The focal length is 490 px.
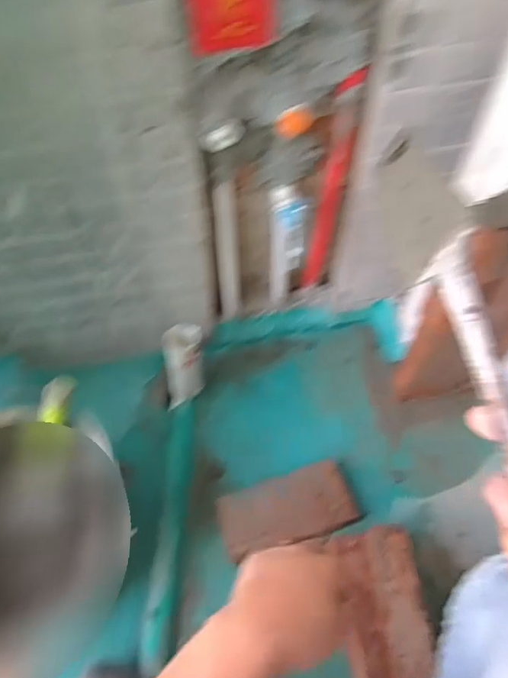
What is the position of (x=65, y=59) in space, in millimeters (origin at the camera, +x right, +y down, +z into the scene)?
(-201, -298, 484)

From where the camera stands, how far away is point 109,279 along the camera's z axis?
78.0cm

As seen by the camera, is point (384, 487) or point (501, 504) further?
point (384, 487)

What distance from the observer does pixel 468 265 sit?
1.080 ft

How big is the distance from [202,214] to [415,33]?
0.35 m

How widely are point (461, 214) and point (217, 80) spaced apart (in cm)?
35.0

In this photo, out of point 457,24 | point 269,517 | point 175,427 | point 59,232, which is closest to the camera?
point 457,24

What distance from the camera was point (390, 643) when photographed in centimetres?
65.9

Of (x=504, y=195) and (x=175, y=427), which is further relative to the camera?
(x=175, y=427)

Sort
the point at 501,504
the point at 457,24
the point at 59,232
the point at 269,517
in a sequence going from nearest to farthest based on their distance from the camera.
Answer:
the point at 501,504, the point at 457,24, the point at 59,232, the point at 269,517

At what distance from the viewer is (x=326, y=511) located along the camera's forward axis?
2.756ft

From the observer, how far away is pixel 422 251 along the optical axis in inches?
14.19

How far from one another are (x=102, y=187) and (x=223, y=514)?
21.62 inches

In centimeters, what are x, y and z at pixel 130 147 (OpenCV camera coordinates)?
(-15.3, -23.8, 58.0)

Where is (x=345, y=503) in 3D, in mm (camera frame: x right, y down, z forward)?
(148, 268, 850)

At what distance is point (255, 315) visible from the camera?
0.97m

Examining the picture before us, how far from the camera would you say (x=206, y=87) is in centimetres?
54.2

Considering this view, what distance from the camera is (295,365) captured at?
102.3 cm

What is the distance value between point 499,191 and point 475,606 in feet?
1.48

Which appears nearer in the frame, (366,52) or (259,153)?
(366,52)

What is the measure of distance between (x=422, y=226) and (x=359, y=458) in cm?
66.9

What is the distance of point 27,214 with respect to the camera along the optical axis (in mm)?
628

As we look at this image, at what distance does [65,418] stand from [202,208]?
13.71 inches
